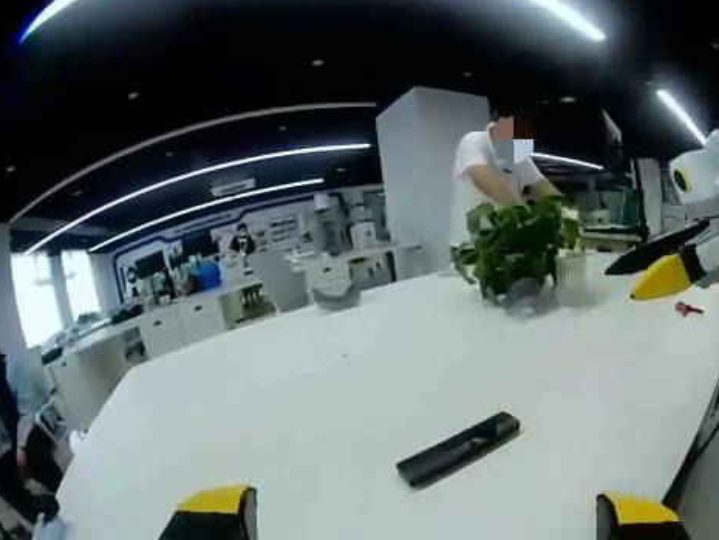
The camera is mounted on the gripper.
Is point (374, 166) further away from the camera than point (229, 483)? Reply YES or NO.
YES
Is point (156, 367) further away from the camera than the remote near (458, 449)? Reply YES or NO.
YES
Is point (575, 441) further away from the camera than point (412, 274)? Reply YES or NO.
NO
